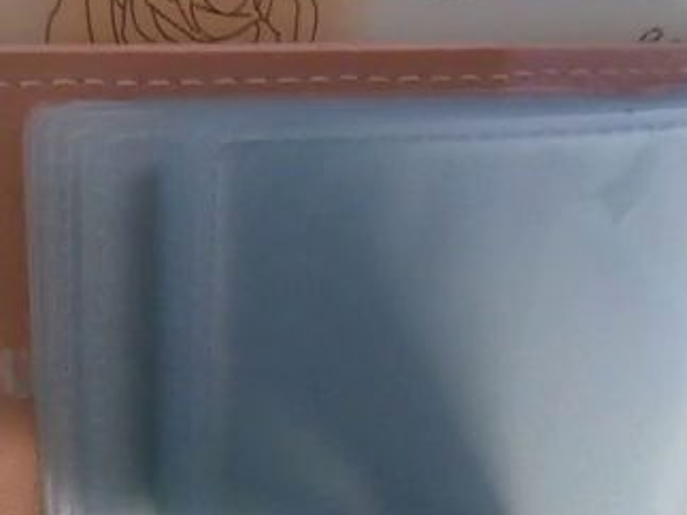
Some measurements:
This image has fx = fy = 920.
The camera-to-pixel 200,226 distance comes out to 0.08 m.
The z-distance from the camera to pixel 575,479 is 0.10 m.
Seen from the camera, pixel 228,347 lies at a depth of 0.09 m.
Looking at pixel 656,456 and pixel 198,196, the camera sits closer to pixel 198,196.
